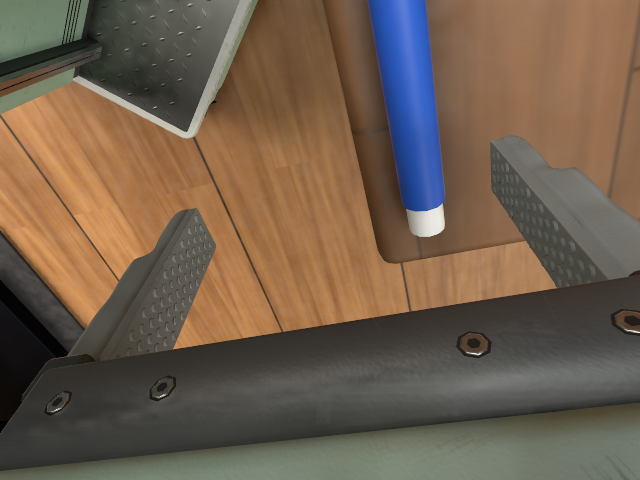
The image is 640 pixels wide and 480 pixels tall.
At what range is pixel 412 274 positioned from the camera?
1308 mm

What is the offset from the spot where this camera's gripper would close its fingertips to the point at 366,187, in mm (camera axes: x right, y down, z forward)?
(23, -18, 107)

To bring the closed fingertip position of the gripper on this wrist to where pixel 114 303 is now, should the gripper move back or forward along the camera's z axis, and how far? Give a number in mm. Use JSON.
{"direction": "back", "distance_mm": 37}

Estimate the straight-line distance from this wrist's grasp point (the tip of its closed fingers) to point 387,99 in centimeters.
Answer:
8.0

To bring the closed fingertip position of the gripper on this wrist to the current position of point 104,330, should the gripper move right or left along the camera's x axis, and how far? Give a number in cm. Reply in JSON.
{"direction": "left", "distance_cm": 6.5}

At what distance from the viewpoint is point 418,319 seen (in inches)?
2.51

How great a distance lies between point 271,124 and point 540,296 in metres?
1.036

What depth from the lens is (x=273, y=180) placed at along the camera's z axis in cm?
112.9

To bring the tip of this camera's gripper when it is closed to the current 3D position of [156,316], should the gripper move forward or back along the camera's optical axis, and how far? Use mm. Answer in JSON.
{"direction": "back", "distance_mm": 34}

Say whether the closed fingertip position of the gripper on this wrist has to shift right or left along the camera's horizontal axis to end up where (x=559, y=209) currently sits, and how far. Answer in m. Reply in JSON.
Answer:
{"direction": "right", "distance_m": 0.051}

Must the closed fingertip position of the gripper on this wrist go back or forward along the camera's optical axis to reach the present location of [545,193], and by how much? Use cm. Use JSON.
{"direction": "back", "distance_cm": 4.8}

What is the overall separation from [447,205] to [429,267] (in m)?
1.073

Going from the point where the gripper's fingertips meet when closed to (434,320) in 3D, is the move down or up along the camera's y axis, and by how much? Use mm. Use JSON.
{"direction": "down", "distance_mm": 29}

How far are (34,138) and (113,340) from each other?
4.130ft

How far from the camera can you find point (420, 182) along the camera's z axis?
0.724ft

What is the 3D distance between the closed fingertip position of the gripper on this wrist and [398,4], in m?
0.093

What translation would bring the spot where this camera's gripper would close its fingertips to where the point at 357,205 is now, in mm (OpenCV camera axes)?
(103, -86, 1014)

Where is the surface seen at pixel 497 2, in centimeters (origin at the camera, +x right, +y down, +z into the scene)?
(8.6, -11.5, 19.2)

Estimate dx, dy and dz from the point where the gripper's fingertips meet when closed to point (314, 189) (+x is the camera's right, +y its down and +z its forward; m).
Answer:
(-0.023, -0.130, 0.989)

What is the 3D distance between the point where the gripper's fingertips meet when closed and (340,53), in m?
0.103
